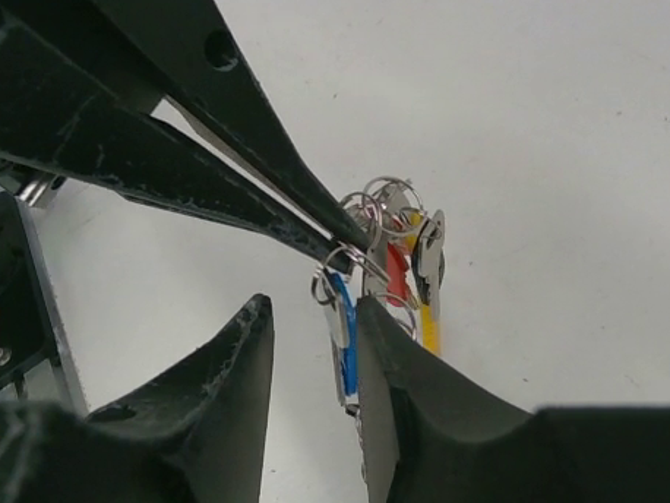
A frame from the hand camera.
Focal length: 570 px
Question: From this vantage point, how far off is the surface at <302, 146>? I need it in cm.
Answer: 44.3 cm

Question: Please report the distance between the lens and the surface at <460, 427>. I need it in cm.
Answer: 6.8 cm

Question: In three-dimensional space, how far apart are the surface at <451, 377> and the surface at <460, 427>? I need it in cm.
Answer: 2.5 cm

